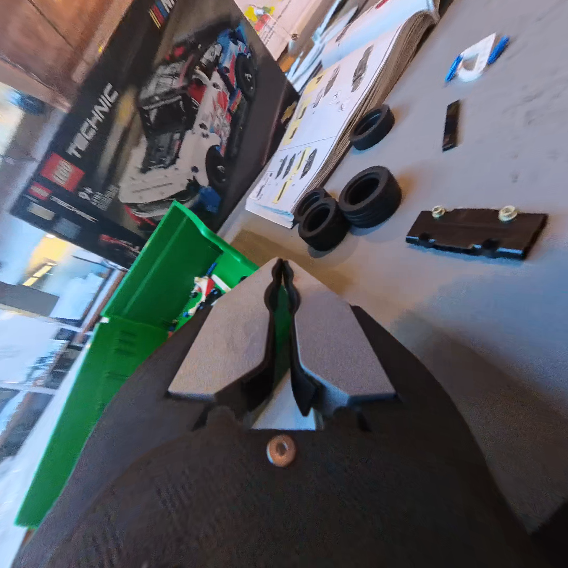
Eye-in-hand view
What's the additional depth of the spot at pixel [25, 406] compared with the spot at pixel [214, 81]?
a) 873 millimeters
b) 1773 millimeters
b
What's the additional depth of the spot at pixel [172, 151] compared with the spot at pixel [518, 339]?
a) 218 millimeters
b) 306 millimeters
b
What's the additional depth of the spot at pixel [46, 41] compared with the spot at pixel [370, 140]?
a) 2488 millimeters
b) 3838 millimeters
c) 5922 millimeters
d) 9136 millimeters
b
The spot at pixel [93, 221]: less than 980 millimeters from camera?
a) Yes
b) No
a
What is the Euclidean distance between the spot at pixel [25, 406] and the spot at pixel [46, 41]?
a) 20243 millimeters
b) 8848 millimeters
c) 5850 millimeters
d) 13384 millimeters
c
